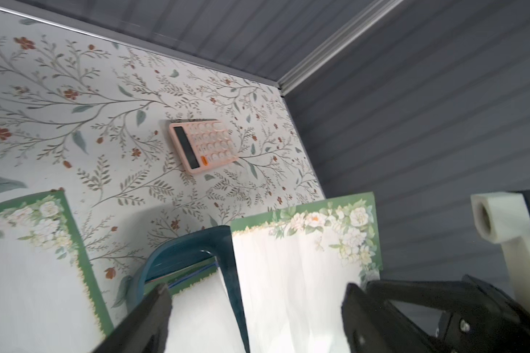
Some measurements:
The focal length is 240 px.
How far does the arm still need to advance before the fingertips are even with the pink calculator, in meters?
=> 0.340 meters
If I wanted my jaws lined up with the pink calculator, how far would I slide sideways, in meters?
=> 0.092 meters to the left
